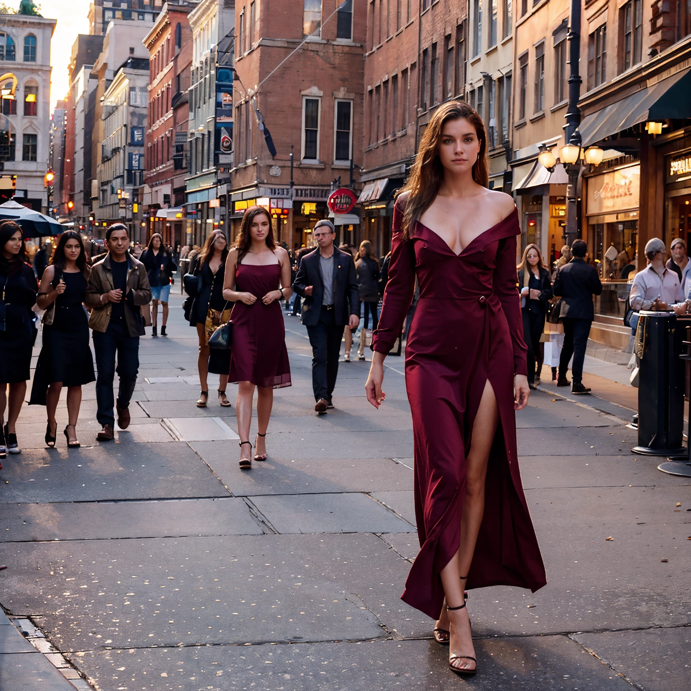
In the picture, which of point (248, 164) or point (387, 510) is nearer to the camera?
point (387, 510)

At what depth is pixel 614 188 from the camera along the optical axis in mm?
23234

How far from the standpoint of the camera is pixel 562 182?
24.1 meters

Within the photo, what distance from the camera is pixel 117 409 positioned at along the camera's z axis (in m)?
10.4

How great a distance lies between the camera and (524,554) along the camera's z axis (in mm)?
4605

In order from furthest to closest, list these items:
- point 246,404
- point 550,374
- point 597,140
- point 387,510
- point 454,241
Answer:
1. point 597,140
2. point 550,374
3. point 246,404
4. point 387,510
5. point 454,241

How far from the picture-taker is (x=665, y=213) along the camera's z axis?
20703 mm

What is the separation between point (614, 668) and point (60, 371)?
641 cm

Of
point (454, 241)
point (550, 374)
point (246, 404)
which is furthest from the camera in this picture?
point (550, 374)

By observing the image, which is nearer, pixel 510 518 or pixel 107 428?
pixel 510 518

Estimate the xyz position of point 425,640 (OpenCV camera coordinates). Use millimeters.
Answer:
(327, 1205, 4668)

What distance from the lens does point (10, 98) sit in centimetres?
4034

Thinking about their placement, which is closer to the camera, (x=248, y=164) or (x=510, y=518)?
(x=510, y=518)

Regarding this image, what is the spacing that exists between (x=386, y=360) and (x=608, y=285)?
18.9 ft

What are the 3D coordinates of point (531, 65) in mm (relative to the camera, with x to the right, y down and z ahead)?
(4890, -7345, 30047)

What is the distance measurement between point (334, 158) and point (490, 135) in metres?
20.7

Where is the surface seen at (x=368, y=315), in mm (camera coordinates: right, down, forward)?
(372, -482, 18656)

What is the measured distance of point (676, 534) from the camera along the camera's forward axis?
21.6ft

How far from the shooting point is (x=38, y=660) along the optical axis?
420 cm

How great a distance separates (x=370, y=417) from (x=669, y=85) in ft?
30.4

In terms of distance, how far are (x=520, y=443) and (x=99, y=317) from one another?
3.85m

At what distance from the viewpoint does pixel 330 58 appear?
173 feet

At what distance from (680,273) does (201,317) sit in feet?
20.9
